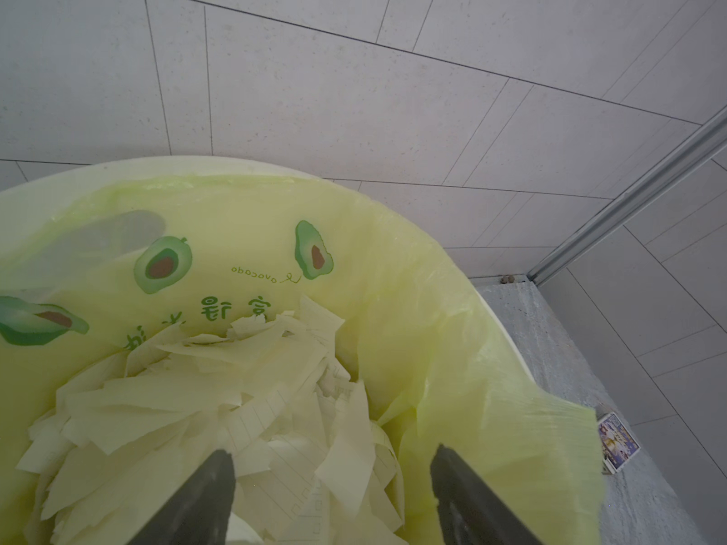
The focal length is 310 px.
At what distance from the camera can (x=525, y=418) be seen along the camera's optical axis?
0.136m

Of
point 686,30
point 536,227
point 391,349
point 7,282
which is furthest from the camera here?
point 536,227

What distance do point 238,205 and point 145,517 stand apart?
156 mm

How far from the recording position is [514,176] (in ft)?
1.489

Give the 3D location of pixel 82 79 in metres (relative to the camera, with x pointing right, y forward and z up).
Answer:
(-0.209, 0.213, 0.135)

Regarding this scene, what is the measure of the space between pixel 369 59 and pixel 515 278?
566mm

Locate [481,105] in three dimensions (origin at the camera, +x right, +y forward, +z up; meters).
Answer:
(0.123, 0.344, 0.165)

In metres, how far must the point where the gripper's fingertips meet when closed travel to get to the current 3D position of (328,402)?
0.124

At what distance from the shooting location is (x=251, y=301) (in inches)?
9.37

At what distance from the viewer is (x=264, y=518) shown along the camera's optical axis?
15.0 centimetres

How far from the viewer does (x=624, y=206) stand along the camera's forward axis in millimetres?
582

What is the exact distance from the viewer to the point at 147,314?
19.1cm

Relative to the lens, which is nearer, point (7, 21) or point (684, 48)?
point (7, 21)

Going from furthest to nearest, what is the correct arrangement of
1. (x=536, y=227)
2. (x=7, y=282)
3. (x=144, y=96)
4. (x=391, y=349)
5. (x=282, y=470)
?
(x=536, y=227) → (x=144, y=96) → (x=391, y=349) → (x=282, y=470) → (x=7, y=282)

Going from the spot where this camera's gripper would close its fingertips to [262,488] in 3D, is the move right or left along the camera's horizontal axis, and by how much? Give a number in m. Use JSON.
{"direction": "left", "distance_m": 0.047}

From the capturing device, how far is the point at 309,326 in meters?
0.249

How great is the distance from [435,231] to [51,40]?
45.2cm

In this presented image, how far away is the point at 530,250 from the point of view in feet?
2.115

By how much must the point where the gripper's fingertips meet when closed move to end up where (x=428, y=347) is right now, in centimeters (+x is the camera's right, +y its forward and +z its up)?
(4.5, 8.6, 1.3)

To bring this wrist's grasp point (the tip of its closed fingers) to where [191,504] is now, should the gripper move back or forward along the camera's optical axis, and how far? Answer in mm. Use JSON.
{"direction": "back", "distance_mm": 30}

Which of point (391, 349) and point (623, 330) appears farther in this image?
point (623, 330)

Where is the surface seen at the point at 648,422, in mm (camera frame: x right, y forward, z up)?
(502, 581, -250)

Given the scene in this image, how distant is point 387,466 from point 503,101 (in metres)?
0.353

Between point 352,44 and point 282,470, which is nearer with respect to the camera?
point 282,470

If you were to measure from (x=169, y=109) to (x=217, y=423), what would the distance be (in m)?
0.237

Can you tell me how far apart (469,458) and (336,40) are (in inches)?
11.32

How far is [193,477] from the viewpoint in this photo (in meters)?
0.074
